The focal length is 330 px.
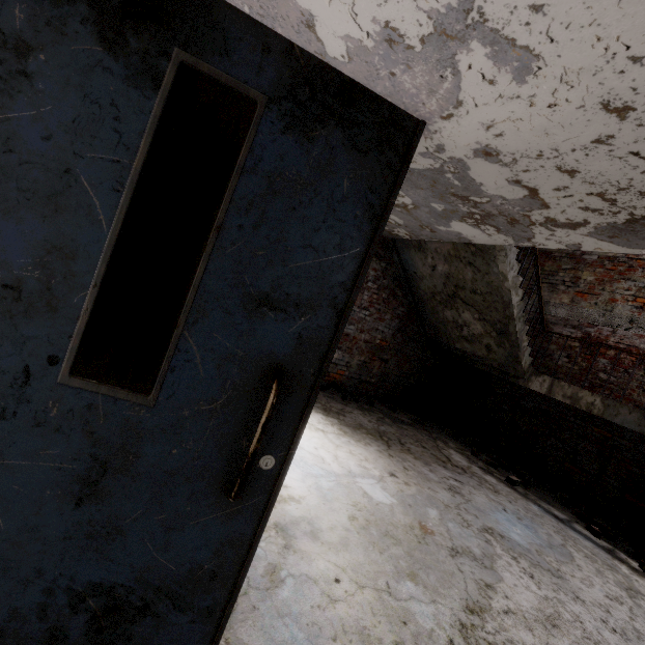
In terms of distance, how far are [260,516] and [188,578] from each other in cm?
29

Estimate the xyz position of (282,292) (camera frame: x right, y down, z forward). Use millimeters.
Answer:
(-121, -90, 1008)

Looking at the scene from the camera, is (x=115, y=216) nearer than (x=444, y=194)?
Yes

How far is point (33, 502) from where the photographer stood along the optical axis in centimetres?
94

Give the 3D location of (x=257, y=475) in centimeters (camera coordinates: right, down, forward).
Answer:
(-21, 49, 107)

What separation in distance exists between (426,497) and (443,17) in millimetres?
3995

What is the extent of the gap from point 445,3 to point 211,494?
249 centimetres

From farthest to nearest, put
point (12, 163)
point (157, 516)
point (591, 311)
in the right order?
point (591, 311) → point (157, 516) → point (12, 163)

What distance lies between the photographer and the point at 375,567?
2251mm

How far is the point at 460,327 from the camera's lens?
6.59 m

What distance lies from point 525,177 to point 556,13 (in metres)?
1.51

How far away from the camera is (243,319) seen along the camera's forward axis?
99cm

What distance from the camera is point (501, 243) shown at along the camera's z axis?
4538 millimetres

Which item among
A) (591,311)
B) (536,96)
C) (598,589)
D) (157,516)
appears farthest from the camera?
(591,311)

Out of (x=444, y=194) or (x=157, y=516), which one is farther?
(x=444, y=194)

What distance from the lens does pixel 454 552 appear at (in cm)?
278

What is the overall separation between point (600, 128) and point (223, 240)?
2.53 meters

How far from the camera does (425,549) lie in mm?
2670

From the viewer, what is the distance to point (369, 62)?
2.30m

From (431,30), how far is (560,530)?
533 cm

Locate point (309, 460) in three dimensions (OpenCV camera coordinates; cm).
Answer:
(-13, 140, 337)

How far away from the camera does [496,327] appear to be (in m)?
5.81

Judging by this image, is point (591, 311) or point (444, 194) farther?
point (591, 311)
